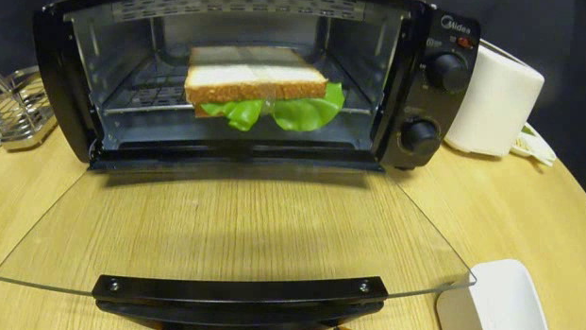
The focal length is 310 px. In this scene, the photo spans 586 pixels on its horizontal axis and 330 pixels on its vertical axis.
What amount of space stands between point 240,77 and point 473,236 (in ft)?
0.826

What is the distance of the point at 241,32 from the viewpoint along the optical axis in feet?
1.244

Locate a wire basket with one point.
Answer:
(21,108)

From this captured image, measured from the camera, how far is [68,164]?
25.7cm

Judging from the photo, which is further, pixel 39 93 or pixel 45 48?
pixel 39 93

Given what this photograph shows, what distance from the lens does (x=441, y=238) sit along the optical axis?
0.788 feet

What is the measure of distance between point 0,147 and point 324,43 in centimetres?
47.2

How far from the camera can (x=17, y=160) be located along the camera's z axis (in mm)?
257

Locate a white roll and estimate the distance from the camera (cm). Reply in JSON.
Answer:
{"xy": [495, 99], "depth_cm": 29.9}

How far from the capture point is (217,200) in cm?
24.1

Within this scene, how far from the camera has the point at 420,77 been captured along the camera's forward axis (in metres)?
0.218

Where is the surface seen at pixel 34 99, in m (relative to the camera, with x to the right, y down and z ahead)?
(-0.395, -0.143, 0.354)

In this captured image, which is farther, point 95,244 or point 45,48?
point 95,244

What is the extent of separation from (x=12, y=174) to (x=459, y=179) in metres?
0.498

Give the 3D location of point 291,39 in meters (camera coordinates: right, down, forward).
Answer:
(0.004, -0.204, 0.403)

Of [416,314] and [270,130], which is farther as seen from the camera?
[270,130]

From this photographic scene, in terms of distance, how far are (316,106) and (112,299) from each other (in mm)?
198

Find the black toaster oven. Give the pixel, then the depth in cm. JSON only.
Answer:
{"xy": [252, 71], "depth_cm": 22.1}

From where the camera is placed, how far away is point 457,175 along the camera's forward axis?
0.317 meters

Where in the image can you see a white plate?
(501, 327)

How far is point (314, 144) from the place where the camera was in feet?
0.880
